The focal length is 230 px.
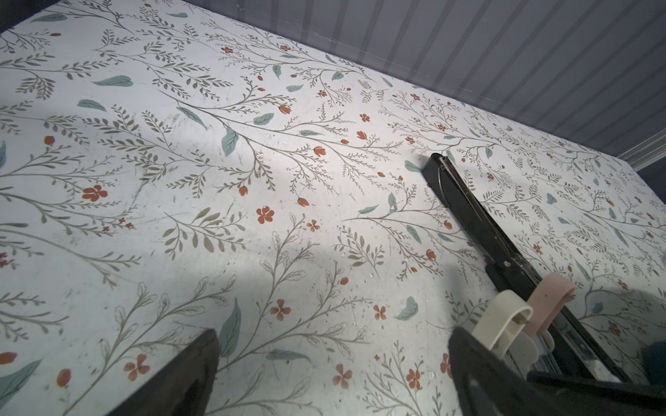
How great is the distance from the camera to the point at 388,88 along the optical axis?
413 millimetres

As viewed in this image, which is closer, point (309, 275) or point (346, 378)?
point (346, 378)

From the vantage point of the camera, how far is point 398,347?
189mm

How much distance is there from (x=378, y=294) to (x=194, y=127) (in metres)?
0.24

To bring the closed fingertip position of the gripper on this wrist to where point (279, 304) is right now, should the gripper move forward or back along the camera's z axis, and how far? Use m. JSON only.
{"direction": "forward", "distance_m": 0.086}

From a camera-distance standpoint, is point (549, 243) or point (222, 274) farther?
point (549, 243)

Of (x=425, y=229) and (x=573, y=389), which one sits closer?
(x=573, y=389)

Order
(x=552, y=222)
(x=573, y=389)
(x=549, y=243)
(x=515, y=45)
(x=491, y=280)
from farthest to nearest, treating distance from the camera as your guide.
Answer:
(x=515, y=45), (x=552, y=222), (x=549, y=243), (x=491, y=280), (x=573, y=389)

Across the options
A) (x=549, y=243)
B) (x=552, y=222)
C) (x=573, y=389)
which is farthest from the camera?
(x=552, y=222)

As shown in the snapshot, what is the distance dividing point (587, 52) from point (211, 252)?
701mm

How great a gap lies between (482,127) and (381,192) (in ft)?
1.02

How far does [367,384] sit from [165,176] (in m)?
0.23

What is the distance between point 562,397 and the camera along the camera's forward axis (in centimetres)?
13.6

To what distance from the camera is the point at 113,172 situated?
19.5 centimetres

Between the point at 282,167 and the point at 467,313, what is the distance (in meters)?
0.23

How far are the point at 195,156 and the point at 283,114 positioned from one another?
118 millimetres

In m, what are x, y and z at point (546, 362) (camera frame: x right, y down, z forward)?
(0.184, 0.125, 0.202)

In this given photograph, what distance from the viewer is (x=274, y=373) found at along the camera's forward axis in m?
0.16

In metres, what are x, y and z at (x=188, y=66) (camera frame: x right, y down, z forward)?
(-0.179, -0.163, 0.288)

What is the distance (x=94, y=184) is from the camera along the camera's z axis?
0.609 ft

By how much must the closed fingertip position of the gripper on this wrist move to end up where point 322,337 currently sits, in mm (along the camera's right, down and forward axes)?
(-7, 41, 83)

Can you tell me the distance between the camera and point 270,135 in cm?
27.0

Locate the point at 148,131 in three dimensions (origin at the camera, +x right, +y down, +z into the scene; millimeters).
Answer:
(-178, -69, 225)

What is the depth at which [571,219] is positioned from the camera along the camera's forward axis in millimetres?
367

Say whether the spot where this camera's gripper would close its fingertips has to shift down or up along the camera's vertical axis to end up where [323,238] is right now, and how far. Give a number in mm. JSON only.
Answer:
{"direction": "up", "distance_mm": 24}

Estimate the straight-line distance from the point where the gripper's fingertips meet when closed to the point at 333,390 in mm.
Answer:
96

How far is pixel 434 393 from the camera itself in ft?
0.59
